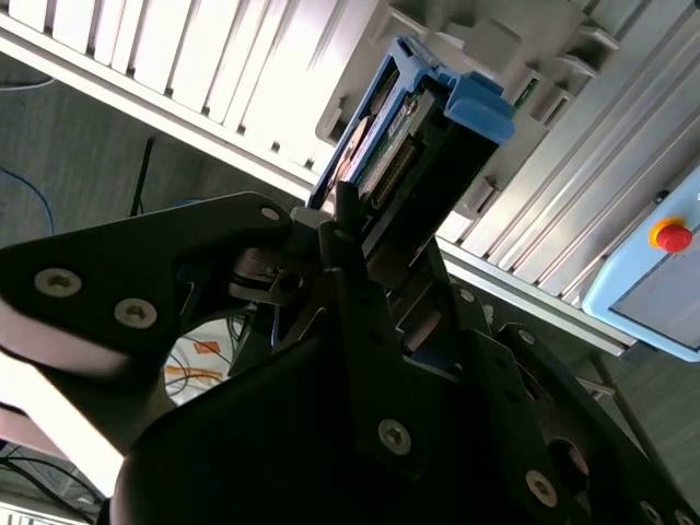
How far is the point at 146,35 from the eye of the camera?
41.0cm

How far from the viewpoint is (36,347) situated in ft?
0.21

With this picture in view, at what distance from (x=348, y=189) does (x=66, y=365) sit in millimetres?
100

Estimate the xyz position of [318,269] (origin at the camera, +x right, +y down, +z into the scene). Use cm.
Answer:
(-0.8, 0.2, 10.9)

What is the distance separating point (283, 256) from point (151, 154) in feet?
4.56

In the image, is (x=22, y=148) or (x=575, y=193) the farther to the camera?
(x=22, y=148)

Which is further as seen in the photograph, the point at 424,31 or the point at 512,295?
the point at 512,295

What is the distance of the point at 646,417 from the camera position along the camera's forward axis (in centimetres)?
191.6

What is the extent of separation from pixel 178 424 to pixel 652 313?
1.989 feet

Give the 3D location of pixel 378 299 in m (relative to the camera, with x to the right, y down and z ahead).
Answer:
(0.007, 0.009, 0.098)

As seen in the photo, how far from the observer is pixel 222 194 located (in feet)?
4.53

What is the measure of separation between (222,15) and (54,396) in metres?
0.42

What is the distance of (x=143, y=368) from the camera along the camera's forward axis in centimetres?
6.7

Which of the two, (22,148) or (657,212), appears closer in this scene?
(657,212)

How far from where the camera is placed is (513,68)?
0.41 m

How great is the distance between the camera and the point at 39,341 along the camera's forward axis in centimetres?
6.5

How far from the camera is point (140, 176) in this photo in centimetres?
127.0

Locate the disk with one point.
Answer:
(408, 131)
